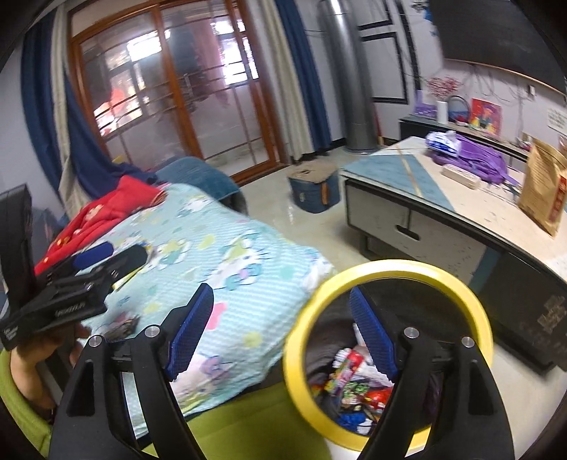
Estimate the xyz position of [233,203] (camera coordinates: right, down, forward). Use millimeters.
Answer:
(-252, -151, 1102)

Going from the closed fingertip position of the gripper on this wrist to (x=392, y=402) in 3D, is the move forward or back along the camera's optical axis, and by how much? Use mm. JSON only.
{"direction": "back", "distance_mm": 87}

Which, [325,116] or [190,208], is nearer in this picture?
[190,208]

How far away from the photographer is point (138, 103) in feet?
4.279

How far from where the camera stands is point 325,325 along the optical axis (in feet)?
1.003

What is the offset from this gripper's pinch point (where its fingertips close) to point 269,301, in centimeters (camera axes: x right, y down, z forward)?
(-1.4, 4.0, 10.4)

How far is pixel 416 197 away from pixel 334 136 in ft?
6.372

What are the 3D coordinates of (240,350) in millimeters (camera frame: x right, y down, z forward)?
(-44, 125, 204)

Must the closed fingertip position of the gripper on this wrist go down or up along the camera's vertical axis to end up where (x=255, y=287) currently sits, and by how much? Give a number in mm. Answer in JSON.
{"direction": "down", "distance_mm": 28}

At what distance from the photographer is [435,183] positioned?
597mm

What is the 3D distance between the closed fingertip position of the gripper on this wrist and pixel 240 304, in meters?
0.120

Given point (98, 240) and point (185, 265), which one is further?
point (98, 240)

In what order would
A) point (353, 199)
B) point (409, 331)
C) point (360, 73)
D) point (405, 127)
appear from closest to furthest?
point (409, 331) → point (353, 199) → point (405, 127) → point (360, 73)

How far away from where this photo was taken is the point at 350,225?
0.950 m

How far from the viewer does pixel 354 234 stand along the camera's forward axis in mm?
1137

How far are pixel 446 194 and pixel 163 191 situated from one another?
0.877m

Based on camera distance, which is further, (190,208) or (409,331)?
(190,208)

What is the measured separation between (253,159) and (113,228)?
1815 millimetres

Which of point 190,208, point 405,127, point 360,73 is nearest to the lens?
point 190,208

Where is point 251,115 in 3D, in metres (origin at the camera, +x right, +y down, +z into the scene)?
(-0.300, -1.171, 1.941)

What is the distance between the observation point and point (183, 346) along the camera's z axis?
7.5 centimetres

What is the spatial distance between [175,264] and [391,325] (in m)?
0.333

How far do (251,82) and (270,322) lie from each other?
2216mm

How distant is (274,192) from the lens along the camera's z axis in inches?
69.50

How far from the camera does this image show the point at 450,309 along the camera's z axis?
23.3cm

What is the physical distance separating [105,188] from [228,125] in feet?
4.146

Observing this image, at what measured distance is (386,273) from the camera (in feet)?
0.973
